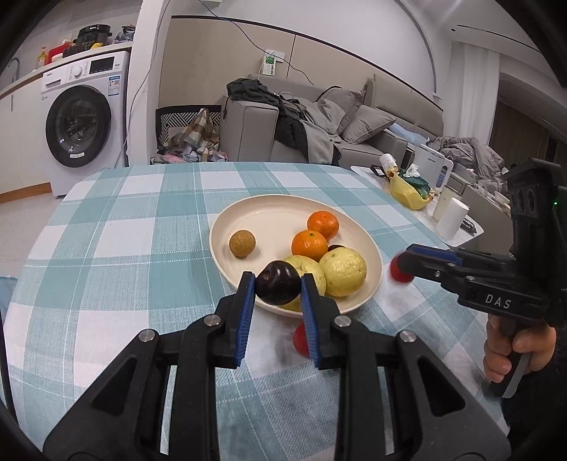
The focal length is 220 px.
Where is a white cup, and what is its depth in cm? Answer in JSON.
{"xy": [452, 218], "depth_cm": 61.0}
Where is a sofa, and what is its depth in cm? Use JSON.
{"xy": [361, 151], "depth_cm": 166.9}
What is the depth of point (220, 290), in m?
0.227
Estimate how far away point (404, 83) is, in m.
2.327
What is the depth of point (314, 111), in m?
1.754
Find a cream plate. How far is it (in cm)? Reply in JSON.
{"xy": [262, 216], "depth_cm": 34.2}
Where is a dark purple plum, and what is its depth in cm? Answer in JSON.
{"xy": [278, 287], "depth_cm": 12.4}
